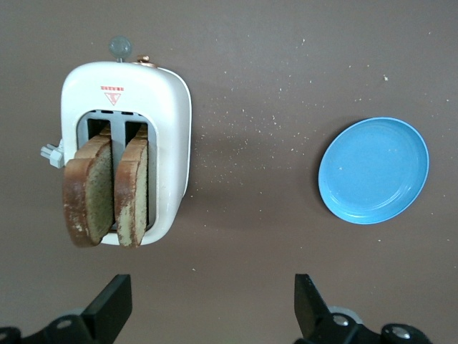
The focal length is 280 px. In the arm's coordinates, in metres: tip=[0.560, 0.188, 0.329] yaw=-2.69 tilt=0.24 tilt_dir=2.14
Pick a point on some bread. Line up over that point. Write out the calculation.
Bread: at (88, 175)
Where the gripper would land: (219, 148)
Offset right in the picture ≈ -0.120 m
Offset up in the picture ≈ 0.030 m, after correcting for the viewing angle (in raw pixels, the point is below the landing spot)
Picture right, in the arm's axes = (cos(yaw), sin(yaw)) = (cos(-2.69), sin(-2.69)) = (-0.900, -0.436)
Picture up, in the arm's axes = (-sin(yaw), cos(yaw)) = (0.436, -0.900)
Move = offset right · picture right + offset up · picture up = -0.120 · (-0.900, -0.436) + 0.030 · (0.436, -0.900) = (0.121, 0.025) m
Goal = tip + move = (0.560, 0.188) + (0.121, 0.025) = (0.681, 0.213) m
Length of the move = √(0.121² + 0.025²) = 0.124 m
Lined up already (within 0.02 m)? 0.124 ≥ 0.02, so no
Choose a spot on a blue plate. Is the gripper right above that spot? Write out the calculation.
Blue plate: at (373, 173)
Where the gripper would land: (219, 148)
Offset right in the picture ≈ 0.280 m
Offset up in the picture ≈ -0.055 m
Picture right, in the arm's axes = (cos(yaw), sin(yaw)) = (cos(-2.69), sin(-2.69)) = (-0.900, -0.436)
Picture up, in the arm's axes = (-sin(yaw), cos(yaw)) = (0.436, -0.900)
Move = offset right · picture right + offset up · picture up = 0.280 · (-0.900, -0.436) + (-0.055) · (0.436, -0.900) = (-0.276, -0.073) m
Goal = tip + move = (0.560, 0.188) + (-0.276, -0.073) = (0.284, 0.115) m
Length of the move = √((-0.276)² + (-0.073)²) = 0.285 m
Lined up (within 0.02 m)? 0.285 ≥ 0.02, so no
